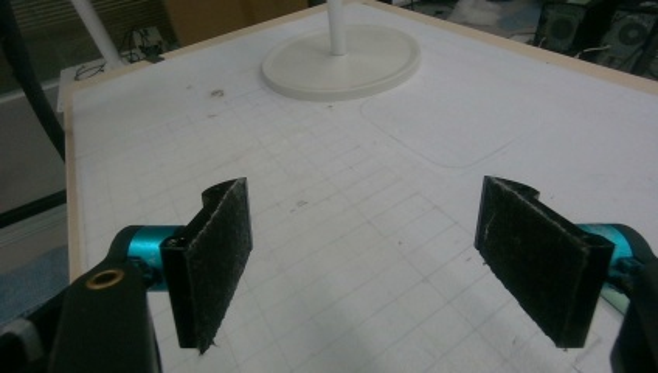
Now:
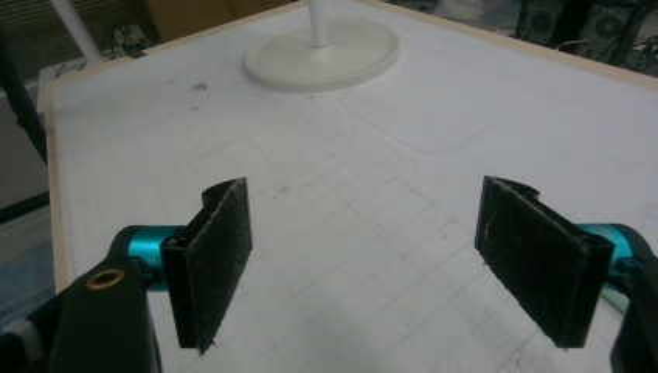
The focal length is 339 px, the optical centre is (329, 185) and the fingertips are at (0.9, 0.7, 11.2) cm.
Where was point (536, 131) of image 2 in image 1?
[564, 147]
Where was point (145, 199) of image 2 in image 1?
[160, 209]
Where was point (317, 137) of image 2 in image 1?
[335, 148]
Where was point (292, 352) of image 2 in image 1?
out of view
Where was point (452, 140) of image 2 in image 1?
[475, 155]
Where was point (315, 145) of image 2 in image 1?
[334, 156]
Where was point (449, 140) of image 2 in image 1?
[472, 155]
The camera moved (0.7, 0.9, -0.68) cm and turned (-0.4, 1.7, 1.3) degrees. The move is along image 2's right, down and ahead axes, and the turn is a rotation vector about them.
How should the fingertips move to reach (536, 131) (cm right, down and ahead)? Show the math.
Same point in image 1: (564, 147)
Lens distortion: small
Corrected for the turn = (564, 147) rotated by (0.4, -1.7, -1.3) degrees = (549, 140)
Parallax in x = 549 − 536 = 13 px
Pixels from centre = 549 − 329 = 220 px
Depth = (focal length × move right − pixels from centre × move ahead) / parallax = (339 × 0.7 − 220 × (-0.68)) / 13 = (237.3 − (-149.6)) / 13 = 386.9 / 13 = 29.8 cm
Right of the camera ≈ 18.4 cm
Down from the camera ≈ -4.8 cm
Offset = (right, down, depth) − fingertips = (18.4, -4.8, 29.8) − (0.9, 0.7, 11.2) = (17.5, -5.5, 18.6) cm
Would the fingertips close on that exact spot? no
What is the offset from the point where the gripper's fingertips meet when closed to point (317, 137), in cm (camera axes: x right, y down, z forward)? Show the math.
Same point in image 1: (335, 148)
Lens distortion: small
Corrected for the turn = (335, 148) rotated by (0.4, -1.7, -1.3) degrees = (324, 146)
Parallax in y = 146 − 137 = 9 px, too small to triangulate
Estimated depth ≈ 32.1 cm
Right of the camera = (x − centre x) × depth / focal length = (317 − 329) × 32.1 / 339 = -1.1 cm
Down from the camera = (y − centre y) × depth / focal length = (137 − 185) × 32.1 / 339 = -4.5 cm
Offset = (right, down, depth) − fingertips = (-1.1, -4.5, 32.1) − (0.9, 0.7, 11.2) = (-2.0, -5.2, 20.9) cm
Would the fingertips close on that exact spot? no
